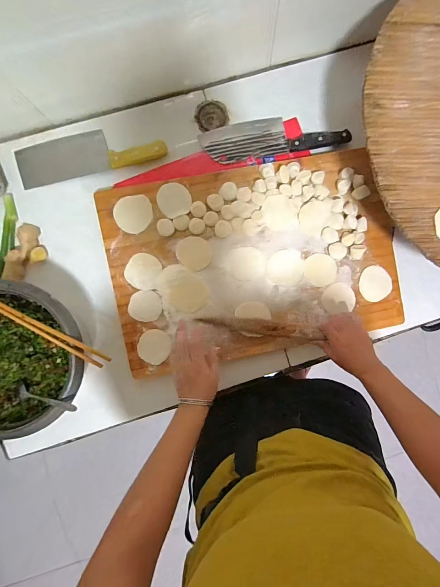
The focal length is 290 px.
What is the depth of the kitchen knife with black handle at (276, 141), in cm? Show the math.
Endpoints: (207, 154), (348, 130)
Physical size ≈ 28.9 cm
Size in the image = sqrt((348 - 207)^2 + (154 - 130)^2) = 143 px
Depth = focal length * physical size / size in the image = 290 * 28.9 / 143 = 58.6 cm
